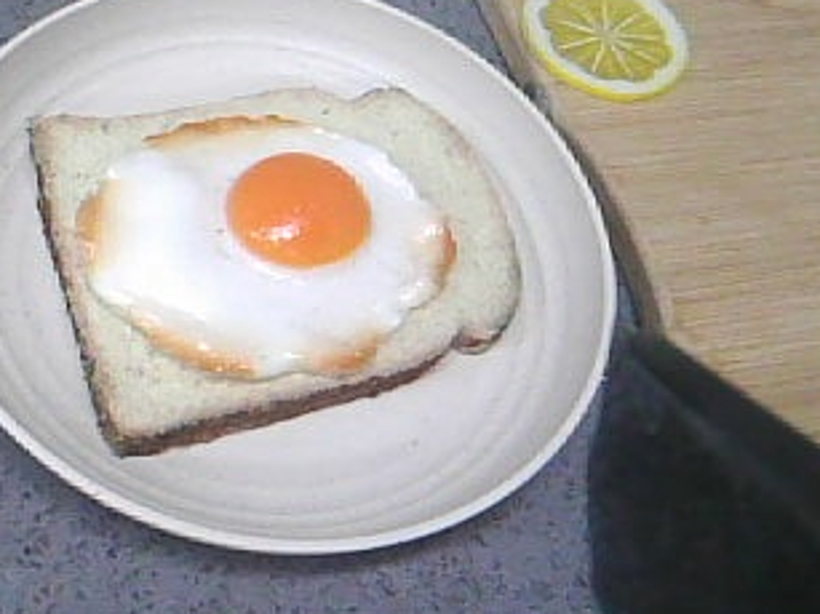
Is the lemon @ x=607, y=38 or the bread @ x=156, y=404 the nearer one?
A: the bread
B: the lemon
A

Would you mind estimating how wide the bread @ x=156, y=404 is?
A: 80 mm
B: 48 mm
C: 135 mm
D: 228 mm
C

